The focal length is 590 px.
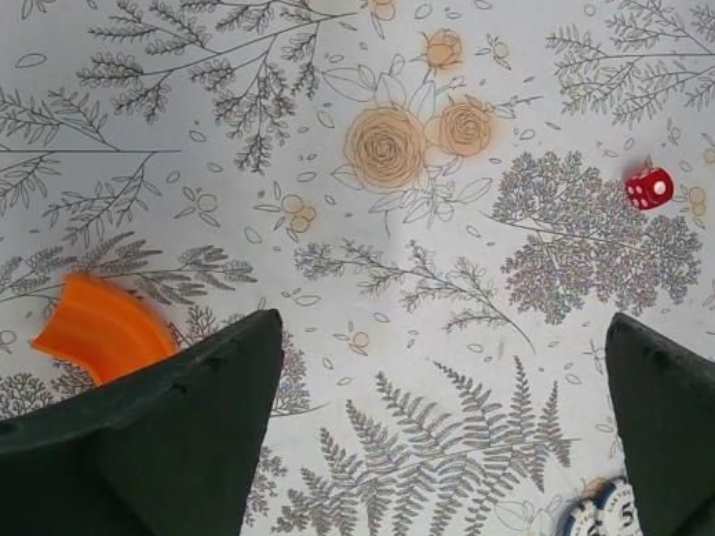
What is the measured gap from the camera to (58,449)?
0.072 metres

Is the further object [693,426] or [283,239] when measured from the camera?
[283,239]

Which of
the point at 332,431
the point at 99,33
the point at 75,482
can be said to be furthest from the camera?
the point at 332,431

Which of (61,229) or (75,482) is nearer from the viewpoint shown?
(75,482)

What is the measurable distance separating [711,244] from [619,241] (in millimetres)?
61

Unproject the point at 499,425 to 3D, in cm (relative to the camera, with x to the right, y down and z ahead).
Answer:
(7.5, 8.2, 30.5)

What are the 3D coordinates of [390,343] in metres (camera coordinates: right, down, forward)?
(0.017, 0.037, 0.293)

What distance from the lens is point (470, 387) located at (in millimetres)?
301

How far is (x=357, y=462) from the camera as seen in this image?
0.297 metres

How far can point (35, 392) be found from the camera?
275 millimetres

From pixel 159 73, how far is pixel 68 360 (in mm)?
129

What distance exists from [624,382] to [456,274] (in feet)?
0.559

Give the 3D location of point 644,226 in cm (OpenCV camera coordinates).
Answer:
(15.7, -2.3, 30.6)

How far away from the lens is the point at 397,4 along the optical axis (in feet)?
0.911

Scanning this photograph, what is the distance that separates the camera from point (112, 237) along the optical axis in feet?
0.894

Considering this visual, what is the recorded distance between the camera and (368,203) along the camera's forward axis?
0.285m

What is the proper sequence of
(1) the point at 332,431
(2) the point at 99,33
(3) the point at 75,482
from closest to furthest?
(3) the point at 75,482, (2) the point at 99,33, (1) the point at 332,431

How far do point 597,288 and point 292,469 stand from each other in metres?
0.181

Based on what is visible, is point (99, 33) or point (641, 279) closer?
point (99, 33)

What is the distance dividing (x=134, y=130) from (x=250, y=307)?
9.1 cm

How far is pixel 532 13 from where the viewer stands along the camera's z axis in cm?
28.6

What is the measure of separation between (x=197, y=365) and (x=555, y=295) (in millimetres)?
234

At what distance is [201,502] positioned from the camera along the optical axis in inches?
4.28
